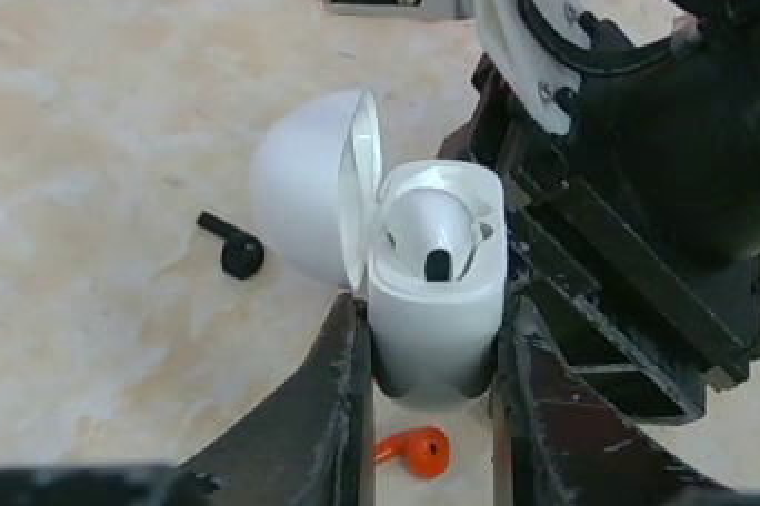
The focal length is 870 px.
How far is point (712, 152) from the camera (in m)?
0.195
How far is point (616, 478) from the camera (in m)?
0.078
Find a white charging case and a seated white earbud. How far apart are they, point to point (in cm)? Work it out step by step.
White charging case: pixel (321, 194), depth: about 12.2 cm
Seated white earbud: pixel (434, 234), depth: about 12.3 cm
Offset across the image: about 1.7 cm
Depth offset = 12.3 - 12.2 = 0.1 cm
Total distance = sqrt(offset across the image^2 + depth offset^2) = sqrt(1.7^2 + 0.1^2) = 1.7 cm
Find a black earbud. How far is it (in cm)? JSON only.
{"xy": [241, 260], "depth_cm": 31.0}
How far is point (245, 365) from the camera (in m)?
0.293
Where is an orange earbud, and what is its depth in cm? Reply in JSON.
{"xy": [423, 449], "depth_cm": 27.9}
